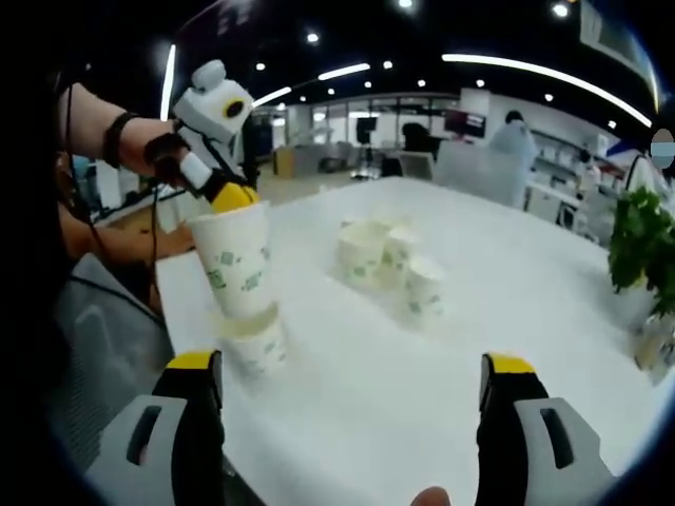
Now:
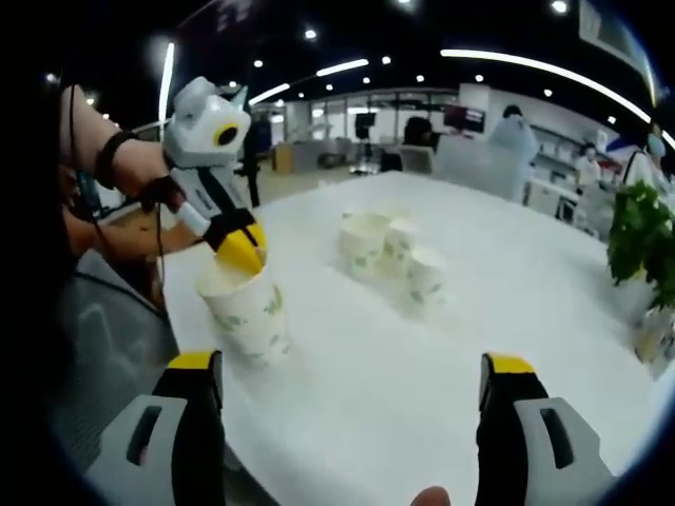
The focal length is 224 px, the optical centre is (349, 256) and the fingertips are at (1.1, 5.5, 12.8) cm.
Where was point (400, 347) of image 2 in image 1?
[397, 357]
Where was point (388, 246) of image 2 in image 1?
[387, 255]
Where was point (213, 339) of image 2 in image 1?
[211, 342]
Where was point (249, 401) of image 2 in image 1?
[245, 407]
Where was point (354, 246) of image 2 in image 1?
[353, 255]
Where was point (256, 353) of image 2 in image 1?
[252, 361]
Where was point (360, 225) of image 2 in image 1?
[359, 234]
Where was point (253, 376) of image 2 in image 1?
[249, 383]
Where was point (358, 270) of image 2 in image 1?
[356, 280]
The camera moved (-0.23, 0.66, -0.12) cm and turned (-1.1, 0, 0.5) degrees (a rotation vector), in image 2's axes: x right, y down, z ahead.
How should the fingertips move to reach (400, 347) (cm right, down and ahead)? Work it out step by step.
Match in image 1: (397, 357)
Lens distortion: small
Without the rotation = (397, 357) rotated by (1.1, 0, -0.5) degrees = (397, 351)
Disparity in y = 351 − 347 = 4 px, too small to triangulate
Depth by eye ≈ 24.1 cm
Right of the camera ≈ 5.9 cm
Down from the camera ≈ 10.6 cm
From the fingertips = (right, down, depth) − fingertips = (5.9, 10.6, 24.1) − (1.1, 5.5, 12.8) = (4.8, 5.1, 11.3) cm
Between the fingers? no
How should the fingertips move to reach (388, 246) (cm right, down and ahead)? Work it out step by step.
Match in image 1: (387, 255)
Lens distortion: small
Without the rotation = (387, 255) rotated by (1.1, 0, -0.5) degrees = (387, 250)
Disparity in y = 250 − 246 = 4 px, too small to triangulate
Depth by eye ≈ 33.6 cm
Right of the camera = (x − centre x) × depth / focal length = (388 − 349) × 33.6 / 224 = 5.9 cm
Down from the camera = (y − centre y) × depth / focal length = (246 − 256) × 33.6 / 224 = -1.5 cm
From the fingertips = (right, down, depth) − fingertips = (5.9, -1.5, 33.6) − (1.1, 5.5, 12.8) = (4.8, -7.0, 20.8) cm
Between the fingers? no
